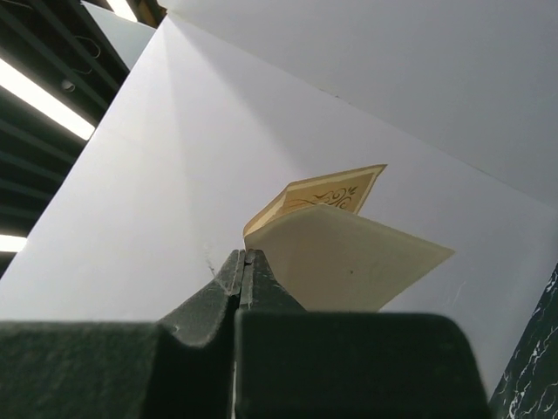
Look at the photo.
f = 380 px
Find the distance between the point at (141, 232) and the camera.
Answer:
Around 78.0 cm.
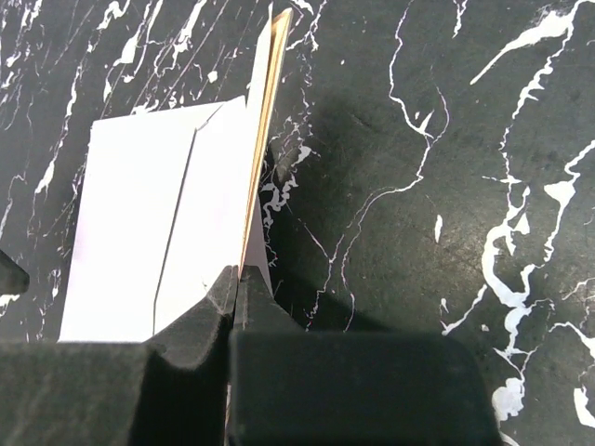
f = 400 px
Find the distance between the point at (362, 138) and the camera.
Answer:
Around 17.5 cm.
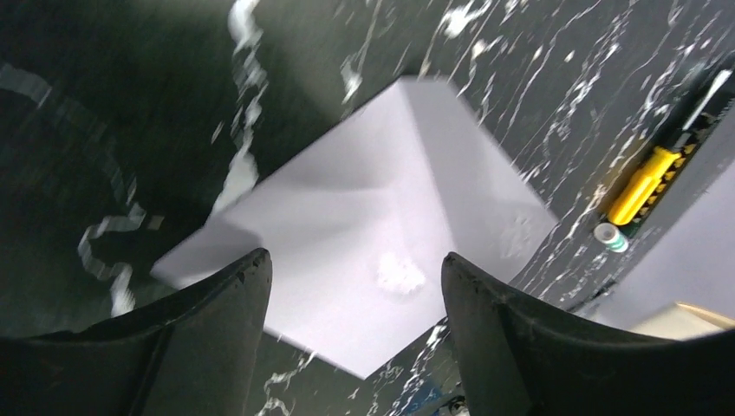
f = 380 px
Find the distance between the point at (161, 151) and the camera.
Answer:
Around 10.8 cm.
